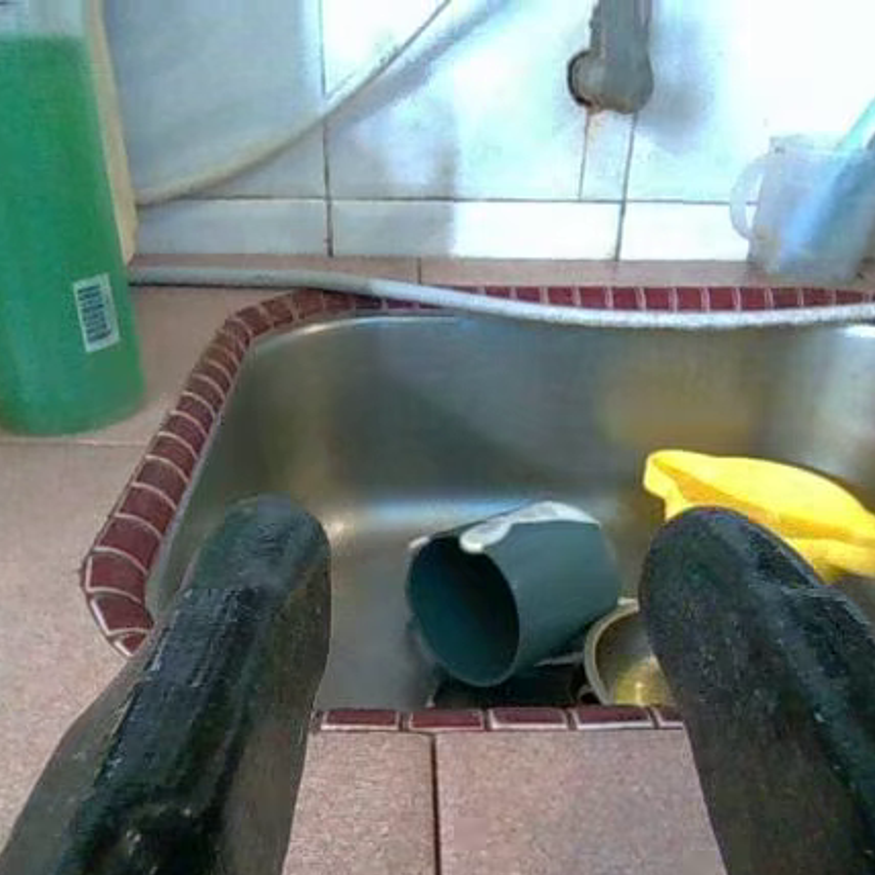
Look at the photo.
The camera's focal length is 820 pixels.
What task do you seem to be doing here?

You seem to be reaching into the sink to pick up the dark cup lying there.

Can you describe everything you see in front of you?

You are looking into a metal sink set in a pinkish tiled counter with a dark red tile border, and your two black fingers reach in from the bottom of the view. A dark teal cup lies on its side in the sink, near a yellow item and a round-rimmed object. A bottle of green liquid stands on the left, a pale hose runs along the back of the sink, and a translucent jug sits at the back right against a white tiled wall.

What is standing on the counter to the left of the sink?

A clear bottle of green liquid is standing on the counter to the left of the sink.

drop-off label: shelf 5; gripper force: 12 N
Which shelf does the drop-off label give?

Shelf 5

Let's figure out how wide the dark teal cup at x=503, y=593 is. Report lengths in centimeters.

About 7.6 centimeters

